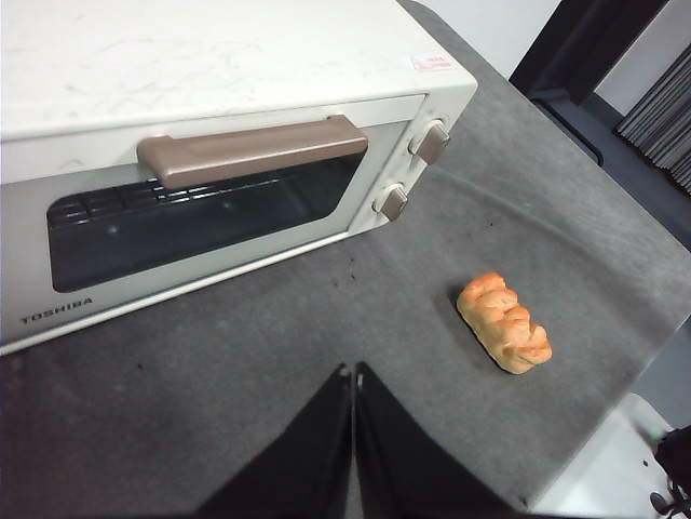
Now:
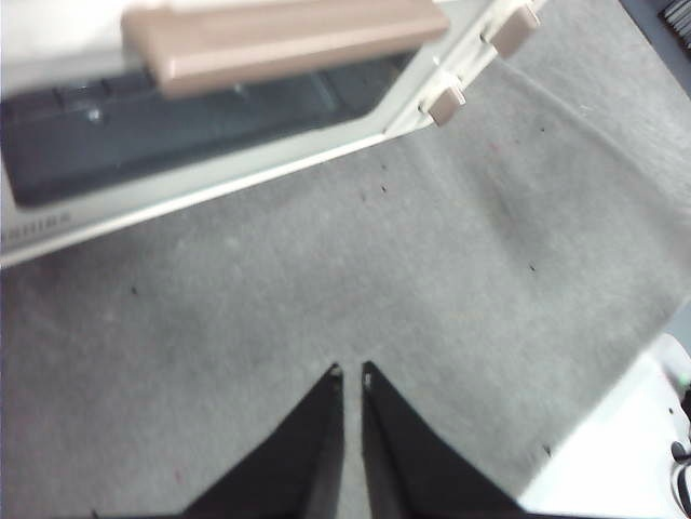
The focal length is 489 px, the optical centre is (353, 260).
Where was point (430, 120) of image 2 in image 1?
[385, 218]
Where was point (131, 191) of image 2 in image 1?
[140, 279]
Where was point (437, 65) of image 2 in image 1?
[380, 173]
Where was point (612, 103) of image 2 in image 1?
[553, 199]
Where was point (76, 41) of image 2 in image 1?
[108, 161]
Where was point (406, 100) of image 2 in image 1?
[361, 202]
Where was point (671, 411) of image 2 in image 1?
[645, 463]
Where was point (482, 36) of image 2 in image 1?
[409, 149]
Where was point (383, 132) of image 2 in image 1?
[347, 230]
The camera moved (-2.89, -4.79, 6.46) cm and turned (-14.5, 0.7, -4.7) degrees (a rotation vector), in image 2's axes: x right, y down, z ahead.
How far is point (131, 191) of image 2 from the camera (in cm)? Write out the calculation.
In image 1: (140, 279)
Lens distortion: small
Without the rotation = (140, 279) rotated by (14.5, -0.7, 4.7) degrees = (131, 135)
Parallax in y = 135 - 191 = -56 px
Pixels from centre = 135 - 260 = -125 px
Depth = (focal length × move down - pixels from centre × move ahead) / parallax = (489 × (-4.79) - (-125) × 6.46) / (-56) = (-2342.31 - (-807.5)) / (-56) = -1534.81 / (-56) = 27.4 cm
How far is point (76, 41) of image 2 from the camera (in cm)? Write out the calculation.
In image 1: (108, 161)
Lens distortion: small
Without the rotation = (108, 161) rotated by (14.5, -0.7, 4.7) degrees = (92, -2)
Parallax in y = -2 - 41 = -43 px
Pixels from centre = -2 - 260 = -262 px
Depth = (focal length × move down - pixels from centre × move ahead) / parallax = (489 × (-4.79) - (-262) × 6.46) / (-43) = (-2342.31 - (-1692.52)) / (-43) = -649.79 / (-43) = 15.1 cm
